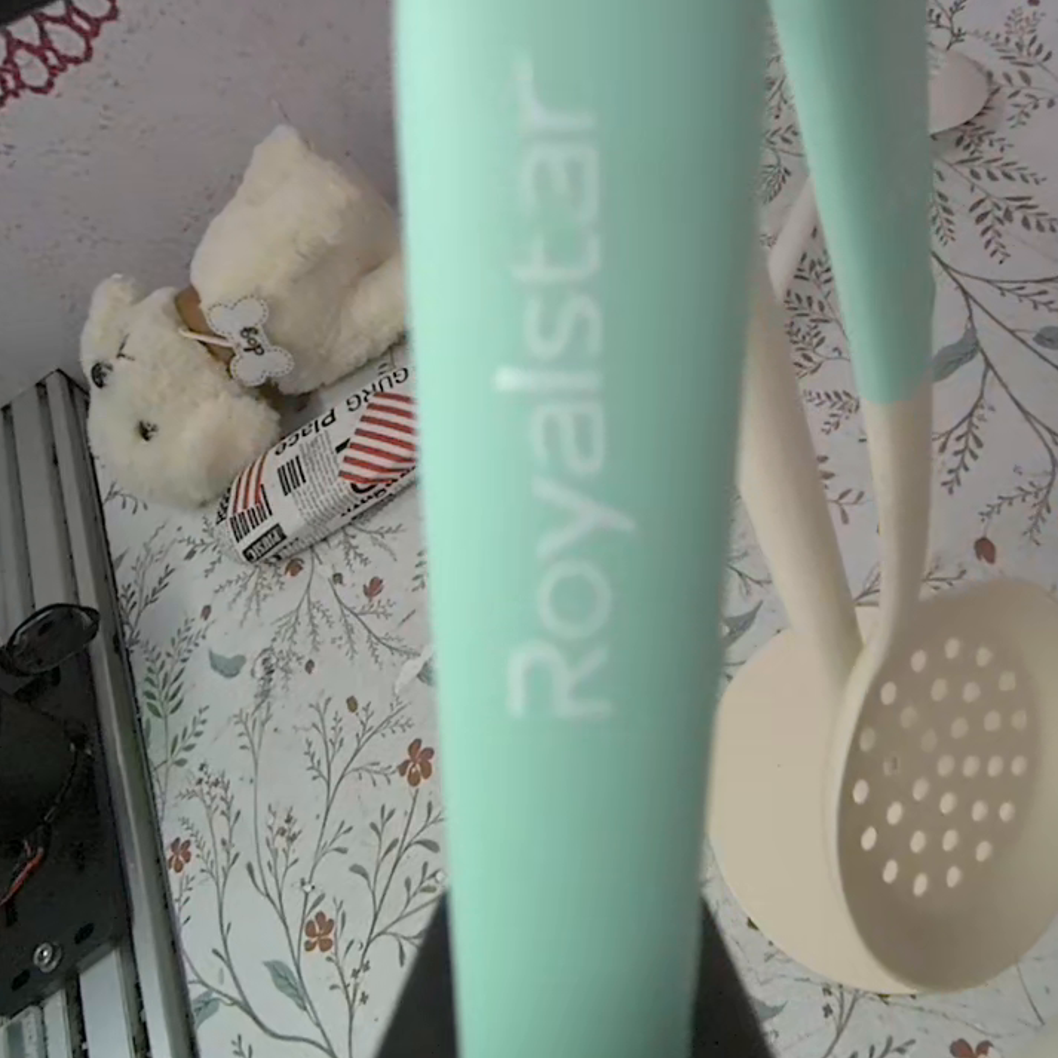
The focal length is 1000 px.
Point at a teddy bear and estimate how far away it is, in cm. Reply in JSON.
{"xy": [290, 310], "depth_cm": 58.6}
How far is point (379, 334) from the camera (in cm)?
62.0
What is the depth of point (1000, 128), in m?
0.582
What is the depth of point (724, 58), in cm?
4.7
